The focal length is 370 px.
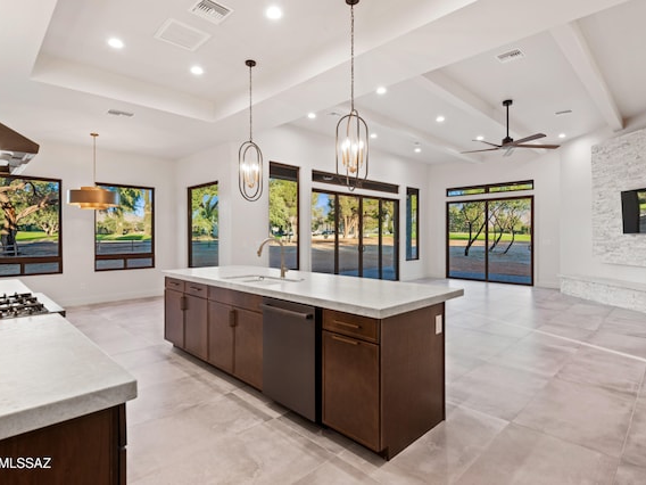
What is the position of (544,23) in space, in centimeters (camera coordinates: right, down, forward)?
(175, -173, 298)

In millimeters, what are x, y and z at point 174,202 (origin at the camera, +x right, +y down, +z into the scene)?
(-3242, -879, 8090)

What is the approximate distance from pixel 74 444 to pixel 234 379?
2.51 metres

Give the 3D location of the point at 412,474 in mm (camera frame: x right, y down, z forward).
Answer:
(485, 1261, 2041)

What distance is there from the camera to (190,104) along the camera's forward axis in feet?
17.0

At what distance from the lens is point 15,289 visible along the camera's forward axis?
2.75 metres

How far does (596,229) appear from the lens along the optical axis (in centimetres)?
755

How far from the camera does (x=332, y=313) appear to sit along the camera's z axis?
2.35 meters

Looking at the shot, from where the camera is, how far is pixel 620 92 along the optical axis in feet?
18.8

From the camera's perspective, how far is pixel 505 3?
272 centimetres

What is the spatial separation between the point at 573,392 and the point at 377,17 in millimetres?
3588

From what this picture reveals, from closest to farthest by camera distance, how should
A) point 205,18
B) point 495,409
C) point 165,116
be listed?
point 495,409 → point 205,18 → point 165,116

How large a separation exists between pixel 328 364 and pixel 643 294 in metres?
6.51

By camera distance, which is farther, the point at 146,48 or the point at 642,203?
the point at 642,203

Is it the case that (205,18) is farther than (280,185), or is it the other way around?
(280,185)

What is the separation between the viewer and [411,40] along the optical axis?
3220 millimetres

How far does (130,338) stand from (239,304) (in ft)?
7.83

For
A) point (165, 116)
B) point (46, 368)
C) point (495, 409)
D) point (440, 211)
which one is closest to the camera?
point (46, 368)

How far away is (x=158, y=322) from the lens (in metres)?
5.48

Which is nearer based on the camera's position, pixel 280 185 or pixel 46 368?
pixel 46 368

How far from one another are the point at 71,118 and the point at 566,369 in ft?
22.2

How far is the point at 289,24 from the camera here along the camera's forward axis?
138 inches

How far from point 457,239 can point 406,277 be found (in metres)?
1.92
